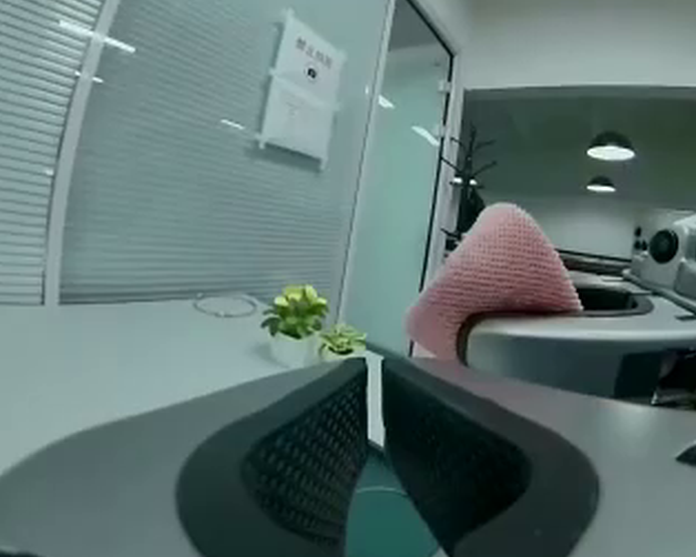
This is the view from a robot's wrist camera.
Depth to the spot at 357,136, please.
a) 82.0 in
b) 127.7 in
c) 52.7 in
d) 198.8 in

c

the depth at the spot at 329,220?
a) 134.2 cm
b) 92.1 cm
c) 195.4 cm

a

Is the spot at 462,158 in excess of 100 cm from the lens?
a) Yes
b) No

a

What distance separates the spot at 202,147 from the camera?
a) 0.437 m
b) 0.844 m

b

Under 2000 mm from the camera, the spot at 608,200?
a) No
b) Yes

a

